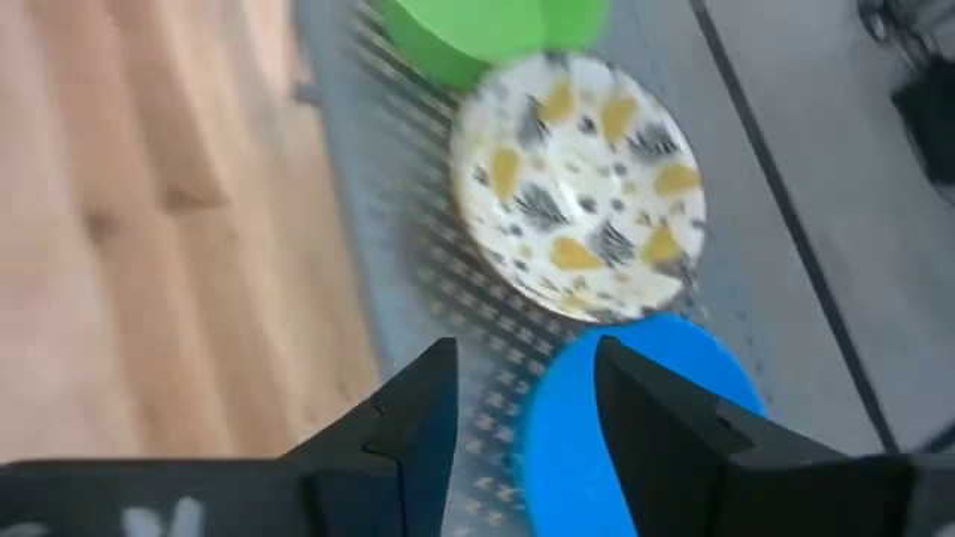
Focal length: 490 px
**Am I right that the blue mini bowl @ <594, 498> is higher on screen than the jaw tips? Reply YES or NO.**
NO

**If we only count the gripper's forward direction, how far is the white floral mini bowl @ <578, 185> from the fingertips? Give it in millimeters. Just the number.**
144

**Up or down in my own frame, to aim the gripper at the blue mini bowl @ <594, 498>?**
down

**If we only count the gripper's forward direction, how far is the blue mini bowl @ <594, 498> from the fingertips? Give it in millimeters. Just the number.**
61

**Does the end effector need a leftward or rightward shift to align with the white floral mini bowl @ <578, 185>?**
right

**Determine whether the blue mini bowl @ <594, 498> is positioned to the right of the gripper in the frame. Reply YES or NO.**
YES

